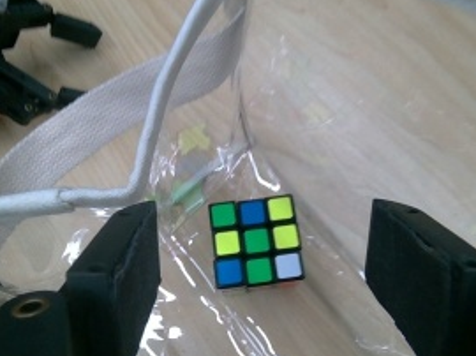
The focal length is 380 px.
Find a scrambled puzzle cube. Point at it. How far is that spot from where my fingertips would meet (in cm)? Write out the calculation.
Where the fingertips would meet: at (260, 221), depth ≈ 11.2 cm
Scrambled puzzle cube: at (252, 224), depth ≈ 25.0 cm
Forward = object depth − fingertip depth = 25.0 − 11.2 = 13.8 cm
Right of the fingertips ≈ 0.6 cm
Down from the fingertips ≈ 1.0 cm
Straight-line distance = √(forward² + right² + down²) = √(13.8² + 0.6² + 1.0²) = 13.8 cm
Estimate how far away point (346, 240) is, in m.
0.298
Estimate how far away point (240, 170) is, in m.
0.319
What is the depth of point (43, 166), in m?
0.176
